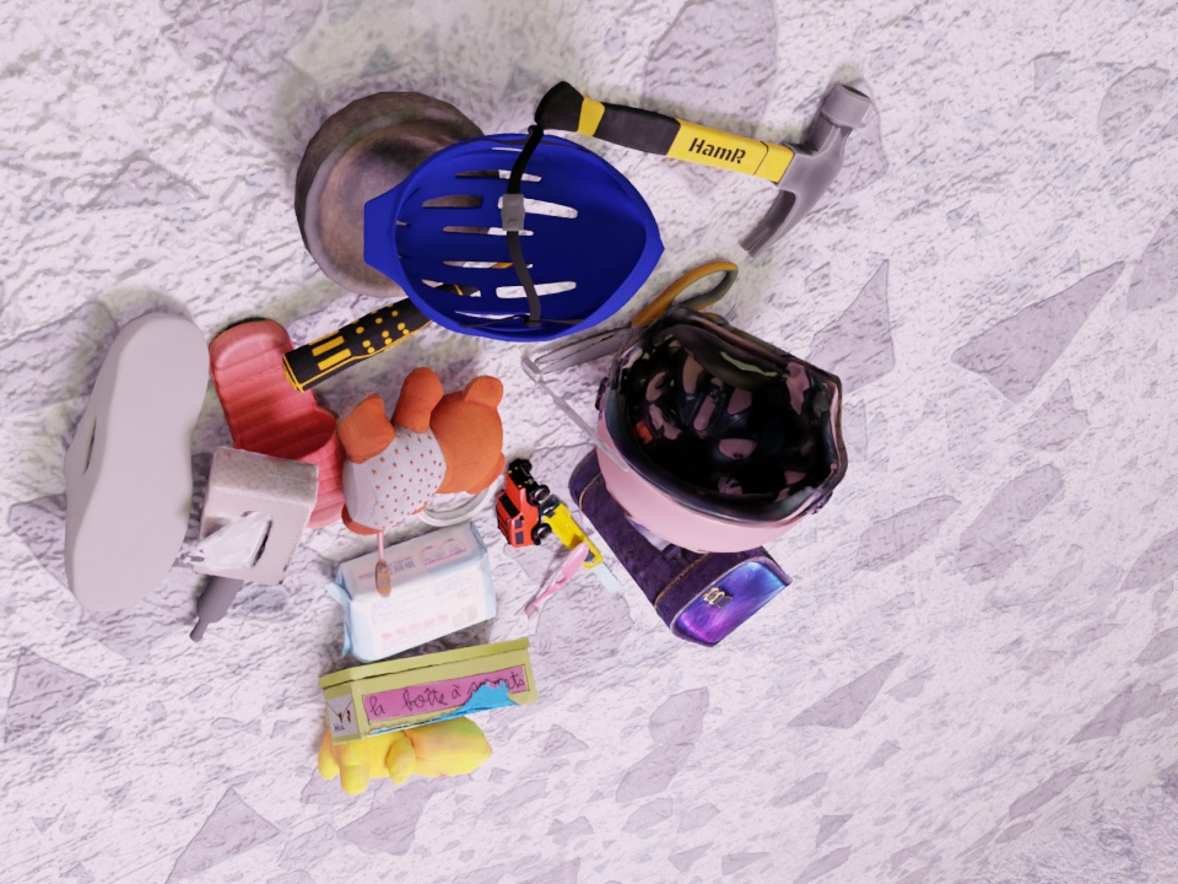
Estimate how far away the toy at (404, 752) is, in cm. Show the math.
Edge pixels: (317, 766), (491, 748)
Actual size ~ 21.1 cm
Size in pixels = sqrt((491 - 317)**2 + (766 - 748)**2) = 175 px
Focal length ~ 1130 px
Depth = focal length * actual size / size in pixels = 1130 * 21.1 / 175 = 136.2 cm
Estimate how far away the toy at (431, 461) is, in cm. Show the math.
Edge pixels: (339, 442), (503, 442)
Actual size ~ 15.2 cm
Size in pixels = 503 - 339 = 164 px
Depth = focal length * actual size / size in pixels = 1130 * 15.2 / 164 = 104.7 cm
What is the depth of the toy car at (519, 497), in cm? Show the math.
Edge pixels: (520, 458), (521, 548)
Actual size ~ 9.5 cm
Size in pixels = sqrt((521 - 520)**2 + (548 - 458)**2) = 90 px
Depth = focal length * actual size / size in pixels = 1130 * 9.5 / 90 = 119.3 cm
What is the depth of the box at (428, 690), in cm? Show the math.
Edge pixels: (325, 709), (531, 666)
Actual size ~ 23.7 cm
Size in pixels = sqrt((531 - 325)**2 + (709 - 666)**2) = 210 px
Depth = focal length * actual size / size in pixels = 1130 * 23.7 / 210 = 127.5 cm
